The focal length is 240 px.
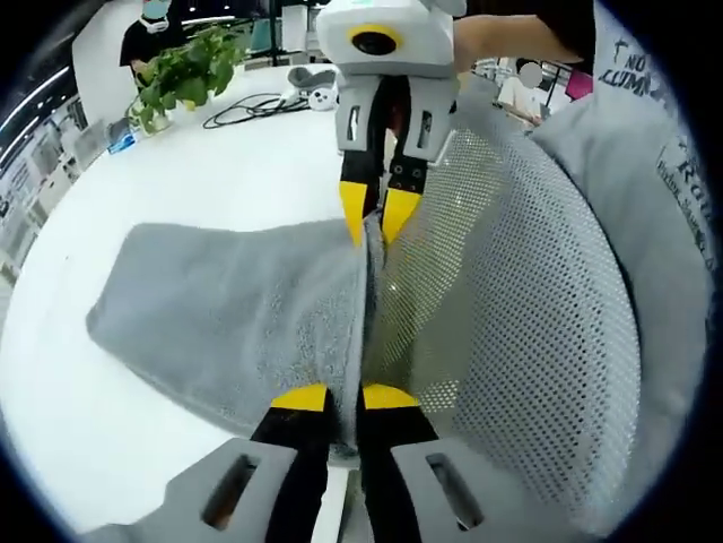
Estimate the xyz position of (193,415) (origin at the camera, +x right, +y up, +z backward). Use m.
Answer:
(-0.138, -0.120, -0.145)

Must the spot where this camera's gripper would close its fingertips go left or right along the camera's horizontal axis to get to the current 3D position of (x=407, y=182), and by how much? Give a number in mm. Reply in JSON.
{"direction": "right", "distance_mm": 36}

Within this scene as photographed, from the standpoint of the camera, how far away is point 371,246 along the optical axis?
0.156 meters

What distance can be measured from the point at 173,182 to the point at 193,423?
1.265 ft

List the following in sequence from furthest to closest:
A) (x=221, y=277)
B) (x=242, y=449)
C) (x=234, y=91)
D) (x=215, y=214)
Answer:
(x=234, y=91) > (x=215, y=214) > (x=221, y=277) > (x=242, y=449)

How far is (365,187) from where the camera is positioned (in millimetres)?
154

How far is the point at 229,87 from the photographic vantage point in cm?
74.2

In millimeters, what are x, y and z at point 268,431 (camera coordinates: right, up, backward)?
(-28, -51, -63)

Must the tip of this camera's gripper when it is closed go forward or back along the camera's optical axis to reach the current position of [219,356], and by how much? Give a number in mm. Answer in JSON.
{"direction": "forward", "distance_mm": 21}

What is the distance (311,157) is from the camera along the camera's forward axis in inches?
13.94

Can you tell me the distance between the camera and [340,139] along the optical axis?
0.147m

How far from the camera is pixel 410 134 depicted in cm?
12.9

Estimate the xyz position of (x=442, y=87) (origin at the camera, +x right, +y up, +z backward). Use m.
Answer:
(0.056, 0.118, -0.109)

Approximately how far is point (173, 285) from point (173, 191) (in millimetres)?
232

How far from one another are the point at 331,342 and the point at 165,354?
0.149 m

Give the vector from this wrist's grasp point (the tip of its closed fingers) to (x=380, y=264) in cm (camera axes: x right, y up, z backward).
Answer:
(1.9, 5.8, -2.8)

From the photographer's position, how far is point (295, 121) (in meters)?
0.448

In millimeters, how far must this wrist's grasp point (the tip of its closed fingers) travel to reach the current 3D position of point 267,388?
53

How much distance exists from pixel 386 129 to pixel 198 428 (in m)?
0.294

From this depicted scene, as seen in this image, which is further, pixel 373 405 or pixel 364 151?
pixel 364 151

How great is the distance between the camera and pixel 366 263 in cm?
14.5

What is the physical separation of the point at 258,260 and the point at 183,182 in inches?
11.49

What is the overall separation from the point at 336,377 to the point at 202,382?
109mm

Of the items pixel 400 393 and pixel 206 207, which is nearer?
pixel 400 393

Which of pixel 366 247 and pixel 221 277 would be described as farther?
pixel 221 277

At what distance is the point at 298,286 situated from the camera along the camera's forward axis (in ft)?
0.517

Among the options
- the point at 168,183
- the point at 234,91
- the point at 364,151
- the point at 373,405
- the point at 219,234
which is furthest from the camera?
the point at 234,91
